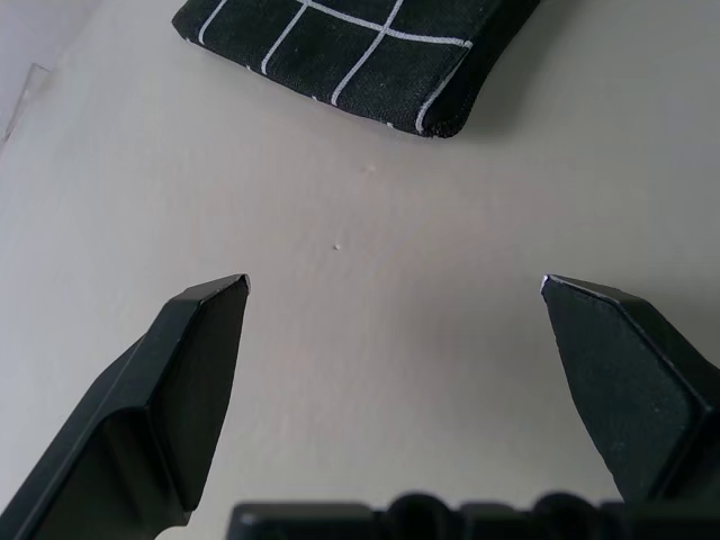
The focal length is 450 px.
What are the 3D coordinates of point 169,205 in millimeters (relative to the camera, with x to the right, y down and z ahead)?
(-79, -27, 183)

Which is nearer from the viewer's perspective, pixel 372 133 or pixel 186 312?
pixel 186 312

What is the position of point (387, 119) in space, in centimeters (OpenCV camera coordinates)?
(0.8, -4.6, 13.4)

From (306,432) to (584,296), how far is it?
85 millimetres

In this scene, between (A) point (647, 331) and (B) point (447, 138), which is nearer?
(A) point (647, 331)

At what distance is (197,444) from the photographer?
0.233 ft

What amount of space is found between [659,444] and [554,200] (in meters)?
0.069

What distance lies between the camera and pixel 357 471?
119mm

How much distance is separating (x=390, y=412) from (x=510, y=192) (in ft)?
0.225

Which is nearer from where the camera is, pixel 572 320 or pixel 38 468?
pixel 38 468

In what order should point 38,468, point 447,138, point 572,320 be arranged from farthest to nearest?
point 447,138 → point 572,320 → point 38,468

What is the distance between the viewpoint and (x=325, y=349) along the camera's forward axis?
0.135 metres

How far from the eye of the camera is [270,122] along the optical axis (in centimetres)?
17.3

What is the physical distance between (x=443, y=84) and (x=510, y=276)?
5.7 cm

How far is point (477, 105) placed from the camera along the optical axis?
5.31 inches

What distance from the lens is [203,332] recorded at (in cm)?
7.3

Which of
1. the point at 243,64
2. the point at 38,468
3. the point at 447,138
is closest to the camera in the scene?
the point at 38,468

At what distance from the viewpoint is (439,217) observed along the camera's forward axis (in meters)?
0.132

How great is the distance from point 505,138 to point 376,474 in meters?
0.100

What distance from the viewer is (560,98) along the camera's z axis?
0.406 feet

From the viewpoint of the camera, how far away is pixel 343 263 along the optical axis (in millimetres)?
142

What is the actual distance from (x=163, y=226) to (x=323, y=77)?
3.48 inches

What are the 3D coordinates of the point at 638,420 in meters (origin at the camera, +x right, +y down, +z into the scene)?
(0.044, 0.023, 0.069)
